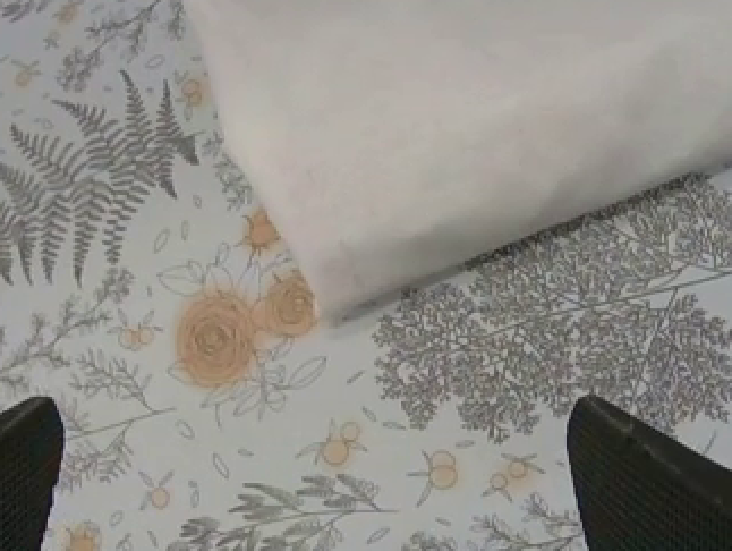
From pixel (x=286, y=234), how far is pixel (x=624, y=121)?
[A] 351 mm
[B] 562 mm
[C] 219 mm
[D] 137 mm
Answer: D
Tell me the distance from the camera to pixel (x=721, y=60).
[A] 323 mm
[B] 166 mm
Answer: A
Length of the straight line joining pixel (x=354, y=187) and pixel (x=270, y=168)?
[A] 72 mm
[B] 37 mm
Answer: B
From the camera's point of view, is pixel (x=354, y=187) or pixel (x=141, y=96) farther away?
[A] pixel (x=354, y=187)
[B] pixel (x=141, y=96)
Answer: B
What depth would a depth sensor at the camera report for pixel (x=270, y=168)?
[A] 565 mm
[B] 364 mm
Answer: B
